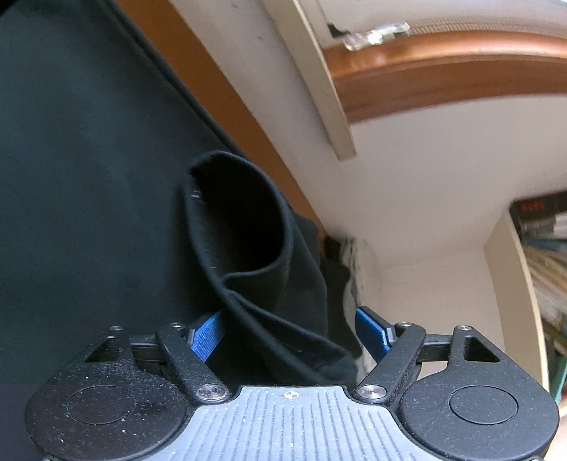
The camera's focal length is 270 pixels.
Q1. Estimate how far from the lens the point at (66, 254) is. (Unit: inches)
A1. Approx. 3.3 inches

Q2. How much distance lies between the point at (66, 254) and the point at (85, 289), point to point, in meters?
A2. Approx. 0.017 meters

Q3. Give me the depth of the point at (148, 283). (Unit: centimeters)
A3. Approx. 12.3 centimeters

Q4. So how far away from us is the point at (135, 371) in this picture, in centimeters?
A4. Approx. 6.4 centimeters

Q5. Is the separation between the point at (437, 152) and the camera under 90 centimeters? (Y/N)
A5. Y

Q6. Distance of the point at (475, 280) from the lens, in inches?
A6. Approx. 26.0 inches

